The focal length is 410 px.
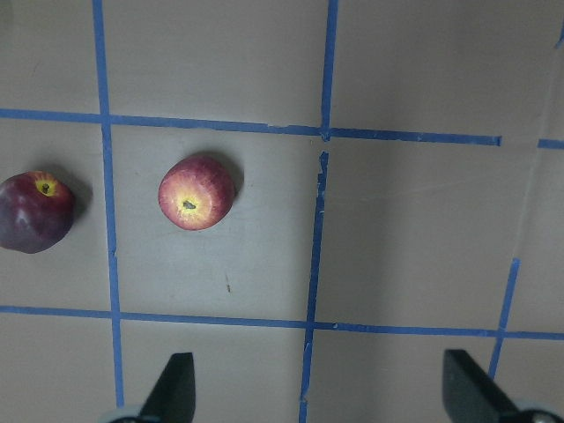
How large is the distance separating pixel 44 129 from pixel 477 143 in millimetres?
473

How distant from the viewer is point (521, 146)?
0.449m

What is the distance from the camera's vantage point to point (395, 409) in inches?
21.34

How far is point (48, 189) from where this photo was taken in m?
0.423

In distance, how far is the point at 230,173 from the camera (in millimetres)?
458

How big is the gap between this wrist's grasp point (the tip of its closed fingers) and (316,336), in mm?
367

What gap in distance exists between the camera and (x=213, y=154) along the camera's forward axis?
0.453 m

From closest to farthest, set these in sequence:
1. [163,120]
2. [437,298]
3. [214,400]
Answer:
[163,120], [437,298], [214,400]

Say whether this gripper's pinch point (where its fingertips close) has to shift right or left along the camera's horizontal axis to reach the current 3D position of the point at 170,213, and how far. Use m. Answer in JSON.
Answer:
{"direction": "left", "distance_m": 0.126}

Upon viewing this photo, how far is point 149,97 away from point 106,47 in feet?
0.211

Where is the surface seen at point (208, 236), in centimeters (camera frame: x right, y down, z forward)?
(-8.9, 2.7, 47.8)

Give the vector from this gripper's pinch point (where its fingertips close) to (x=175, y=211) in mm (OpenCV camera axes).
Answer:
(-121, -60, 247)

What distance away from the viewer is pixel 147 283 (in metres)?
0.493

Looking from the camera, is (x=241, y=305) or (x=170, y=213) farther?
(x=241, y=305)

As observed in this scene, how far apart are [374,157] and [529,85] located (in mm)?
177

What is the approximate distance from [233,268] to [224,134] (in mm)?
158

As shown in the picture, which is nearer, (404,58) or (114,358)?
(404,58)

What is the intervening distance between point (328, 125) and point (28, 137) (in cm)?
32.8

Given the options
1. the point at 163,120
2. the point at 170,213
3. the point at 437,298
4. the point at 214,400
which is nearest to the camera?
the point at 170,213

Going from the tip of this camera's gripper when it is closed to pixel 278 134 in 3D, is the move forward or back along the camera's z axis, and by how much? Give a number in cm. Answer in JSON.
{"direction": "forward", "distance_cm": 28.6}

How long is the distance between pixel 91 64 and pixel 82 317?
299 mm

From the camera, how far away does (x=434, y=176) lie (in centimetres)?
45.8

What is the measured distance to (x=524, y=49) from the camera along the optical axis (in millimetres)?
422

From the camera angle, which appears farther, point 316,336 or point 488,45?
point 316,336

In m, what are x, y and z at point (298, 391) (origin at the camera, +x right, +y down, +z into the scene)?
(0.018, 0.234, 0.534)

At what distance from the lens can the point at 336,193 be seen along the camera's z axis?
46.4cm

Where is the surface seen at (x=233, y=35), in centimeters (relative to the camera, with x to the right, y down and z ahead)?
(-5.2, -18.2, 41.9)
